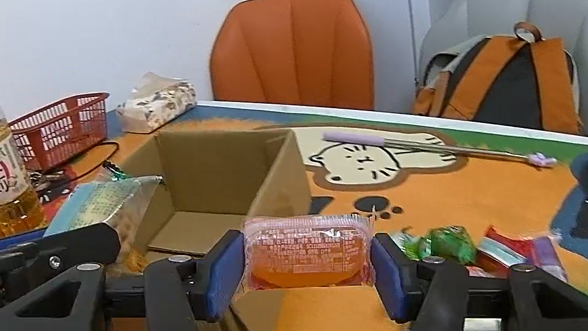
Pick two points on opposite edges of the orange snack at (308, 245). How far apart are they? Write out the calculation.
Actual size ≈ 2.3 cm
Edges: (308, 215), (310, 287)
Size in the image = √((310 − 308)² + (287 − 215)²) = 72 px
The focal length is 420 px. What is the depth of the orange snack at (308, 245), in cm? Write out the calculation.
Distance from the camera = focal length × actual size ÷ size in the image = 420 × 2.3 ÷ 72 = 13.4 cm
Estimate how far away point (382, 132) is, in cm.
59.6
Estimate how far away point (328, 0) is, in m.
1.199
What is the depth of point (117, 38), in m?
0.958
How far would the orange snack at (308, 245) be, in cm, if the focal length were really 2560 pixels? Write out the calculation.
Distance from the camera = focal length × actual size ÷ size in the image = 2560 × 2.3 ÷ 72 = 81.8 cm
